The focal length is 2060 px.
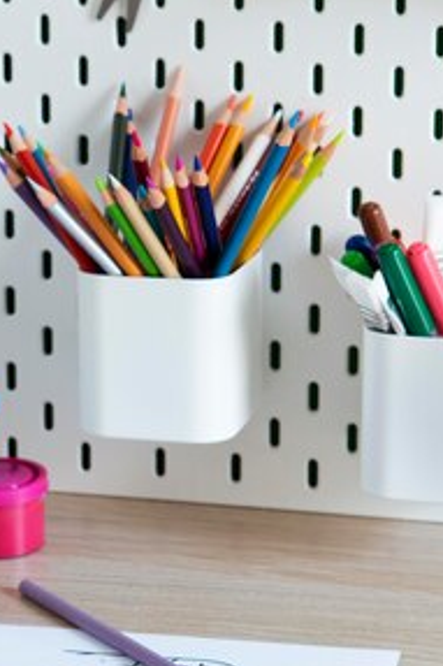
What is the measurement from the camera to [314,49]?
1132 millimetres

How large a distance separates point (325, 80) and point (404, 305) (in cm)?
15

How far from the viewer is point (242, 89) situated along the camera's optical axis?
1.15m

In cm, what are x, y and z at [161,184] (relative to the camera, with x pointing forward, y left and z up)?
(108, 3, 8)

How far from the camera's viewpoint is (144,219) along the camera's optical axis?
3.51 ft

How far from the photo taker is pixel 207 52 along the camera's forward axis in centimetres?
115

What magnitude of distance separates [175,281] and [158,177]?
0.06 meters

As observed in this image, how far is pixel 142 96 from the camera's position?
1161 millimetres

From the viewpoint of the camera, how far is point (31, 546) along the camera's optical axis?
44.2 inches

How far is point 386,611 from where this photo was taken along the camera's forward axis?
3.46 ft

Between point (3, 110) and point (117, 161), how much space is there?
85 mm

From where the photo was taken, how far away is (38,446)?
122 centimetres

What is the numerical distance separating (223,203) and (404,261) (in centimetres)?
11

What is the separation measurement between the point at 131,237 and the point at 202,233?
0.04 m

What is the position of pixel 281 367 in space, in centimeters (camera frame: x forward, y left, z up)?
(118, -3, -2)

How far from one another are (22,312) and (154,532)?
15 centimetres

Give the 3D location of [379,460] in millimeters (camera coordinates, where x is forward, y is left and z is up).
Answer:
(1082, -82, -67)

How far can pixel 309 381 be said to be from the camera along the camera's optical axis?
1178mm
